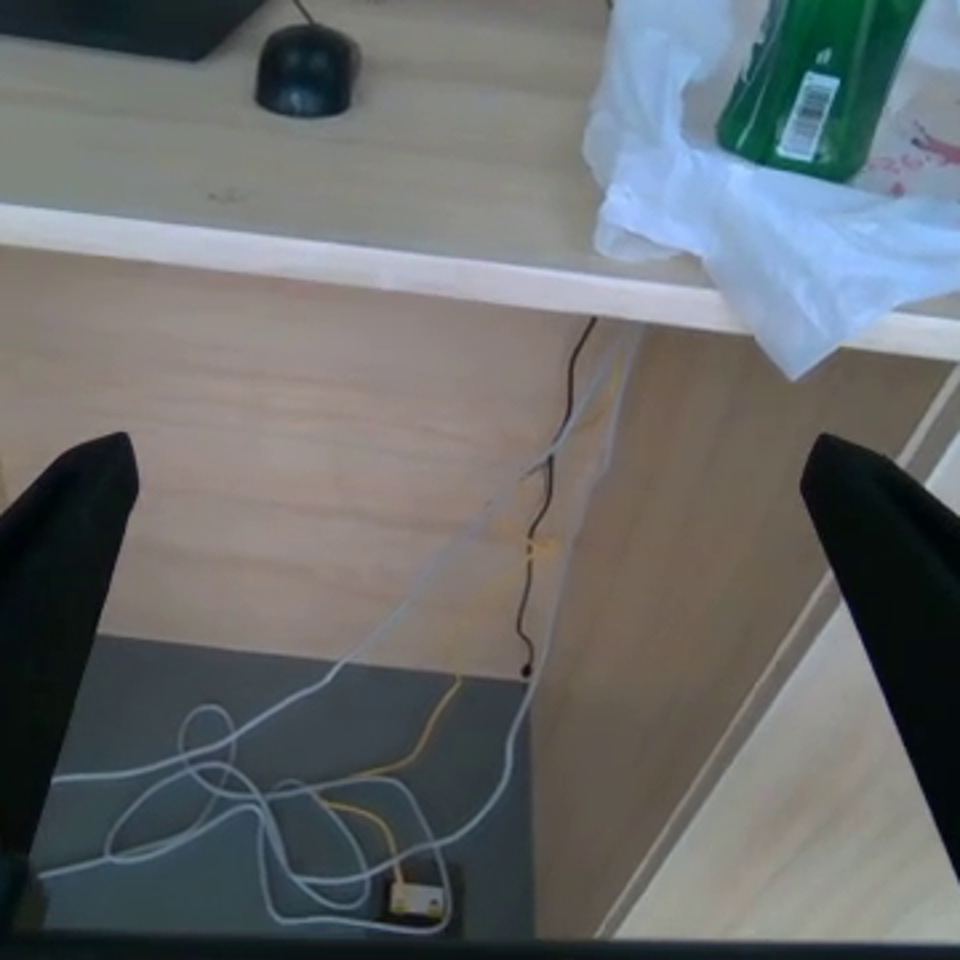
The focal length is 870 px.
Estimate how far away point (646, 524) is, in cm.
77.2
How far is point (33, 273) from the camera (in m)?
0.85
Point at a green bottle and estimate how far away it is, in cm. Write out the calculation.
Location: (806, 102)
Opposite edges: (752, 51), (885, 98)
Size in pixels = sqrt((885 - 752)^2 + (98 - 51)^2) = 141 px
Real size ≈ 6.0 cm
Depth = focal length * real size / size in pixels = 870 * 6.0 / 141 = 37.0 cm
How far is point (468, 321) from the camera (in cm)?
87.0
